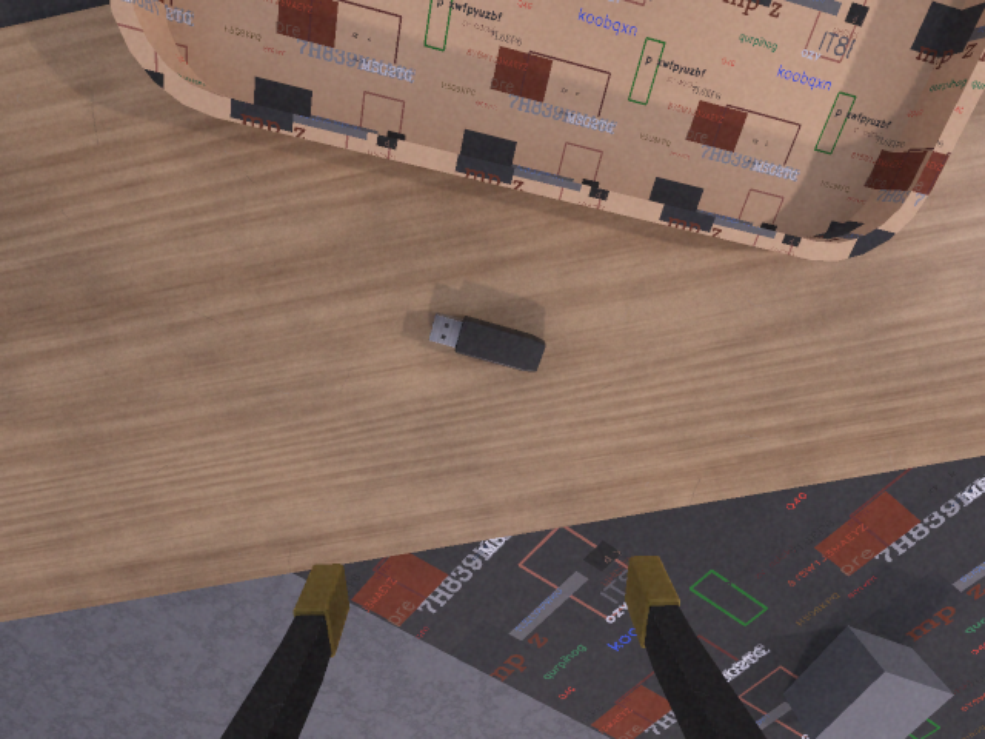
Operator: If the jaws kept going straight ahead, would they pass within 4.7 centimeters of the plug?
Robot: yes
Operator: Give the straight-line distance between point <908, 361> and the tool tip.
Robot: I'd put it at 22.8 centimeters.
Operator: Does the block lie on the left-hand or right-hand side of the gripper?
Robot: Pretty sure it's right.
Operator: Give the straight-line distance between point <291, 176> and the tool tip.
Robot: About 16.3 centimeters from point <291, 176>.
Operator: vertical offset, wrist-cam image, gripper line to the block
Robot: 16.9 centimeters down relative to the gripper axis.
Operator: whats the distance gripper tips -> point <959, 102>
Robot: Around 22.1 centimeters to point <959, 102>.
